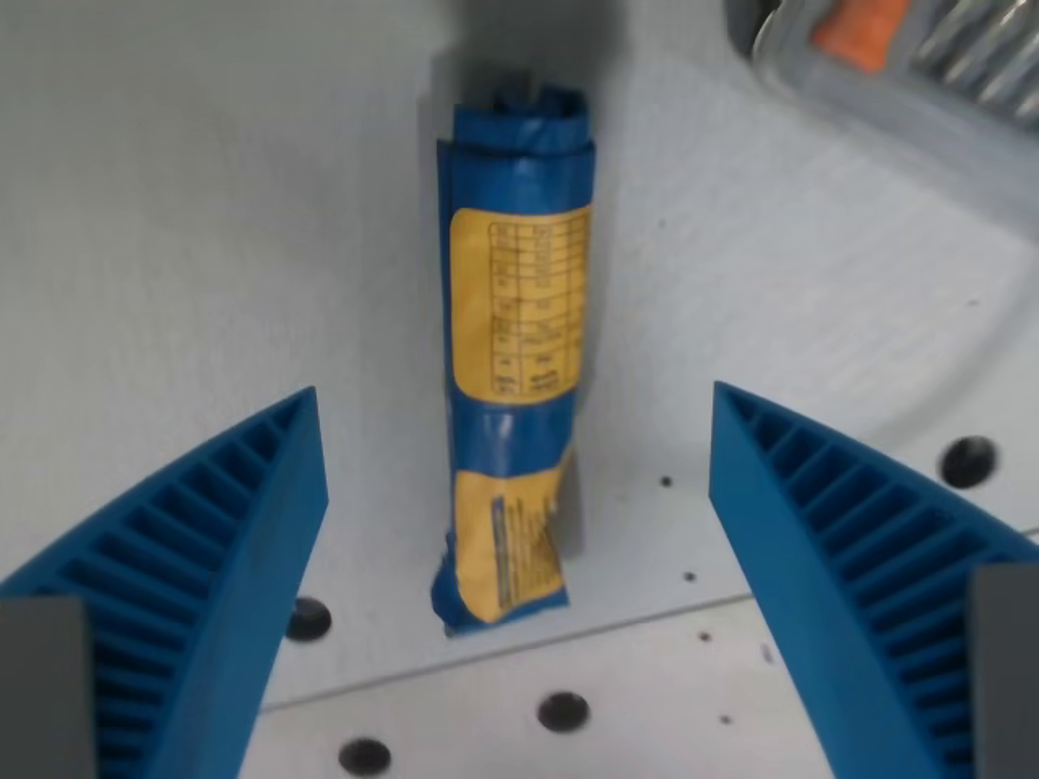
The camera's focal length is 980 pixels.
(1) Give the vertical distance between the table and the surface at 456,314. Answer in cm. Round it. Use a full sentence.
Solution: Measured up from the table, the surface at 456,314 is at 3cm.
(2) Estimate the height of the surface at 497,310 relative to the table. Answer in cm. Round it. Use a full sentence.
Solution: The surface at 497,310 is 3cm above the table.
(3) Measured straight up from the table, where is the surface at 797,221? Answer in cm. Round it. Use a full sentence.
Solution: Relative to the table, the height of the surface at 797,221 is 0cm.
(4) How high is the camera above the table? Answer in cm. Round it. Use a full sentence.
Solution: The camera is 26cm above the table.
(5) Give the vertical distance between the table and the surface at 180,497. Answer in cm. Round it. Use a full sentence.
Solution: Measured up from the table, the surface at 180,497 is at 15cm.
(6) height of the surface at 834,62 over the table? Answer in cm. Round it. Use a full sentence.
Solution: The surface at 834,62 is 2cm above the table.
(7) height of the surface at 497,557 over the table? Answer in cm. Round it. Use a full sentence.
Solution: Relative to the table, the height of the surface at 497,557 is 3cm.
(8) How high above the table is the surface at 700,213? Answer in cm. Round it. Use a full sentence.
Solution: Measured up from the table, the surface at 700,213 is at 0cm.
